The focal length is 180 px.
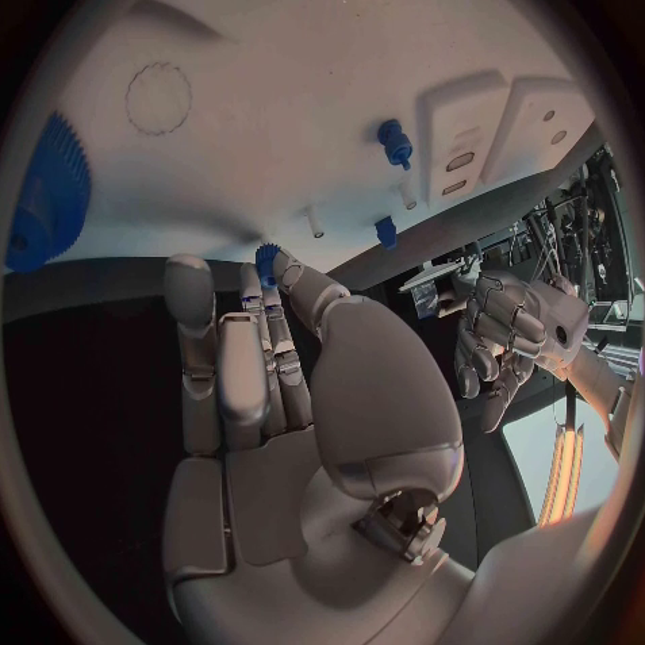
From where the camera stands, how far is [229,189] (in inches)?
2.99

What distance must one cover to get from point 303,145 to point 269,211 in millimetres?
45

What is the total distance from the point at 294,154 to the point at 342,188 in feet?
0.152

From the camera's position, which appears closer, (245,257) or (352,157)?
(352,157)

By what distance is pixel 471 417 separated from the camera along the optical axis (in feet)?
6.387

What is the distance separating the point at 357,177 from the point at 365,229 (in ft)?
0.271

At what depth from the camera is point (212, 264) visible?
5.22 inches

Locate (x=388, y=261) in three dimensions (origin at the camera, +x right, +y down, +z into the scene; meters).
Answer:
(0.142, -0.104, 0.368)

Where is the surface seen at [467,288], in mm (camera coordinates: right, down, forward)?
(1369, -256, 1399)

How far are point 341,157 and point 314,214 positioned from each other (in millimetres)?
40

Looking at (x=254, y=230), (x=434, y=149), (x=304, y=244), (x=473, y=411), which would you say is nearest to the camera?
(x=434, y=149)

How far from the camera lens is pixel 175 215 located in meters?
0.070

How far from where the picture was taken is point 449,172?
0.330ft

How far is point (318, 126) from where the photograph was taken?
0.062 m

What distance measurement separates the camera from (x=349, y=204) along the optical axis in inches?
5.14

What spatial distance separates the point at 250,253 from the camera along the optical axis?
0.145 m

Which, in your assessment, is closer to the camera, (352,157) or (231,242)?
(352,157)

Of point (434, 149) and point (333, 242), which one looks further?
point (333, 242)

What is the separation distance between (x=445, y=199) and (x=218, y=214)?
19.5 cm

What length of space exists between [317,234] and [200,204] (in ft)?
0.244

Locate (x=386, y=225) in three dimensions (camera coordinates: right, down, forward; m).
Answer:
(0.064, -0.079, 0.168)

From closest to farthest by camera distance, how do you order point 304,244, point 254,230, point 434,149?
point 434,149, point 254,230, point 304,244

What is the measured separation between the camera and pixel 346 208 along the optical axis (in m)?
0.136
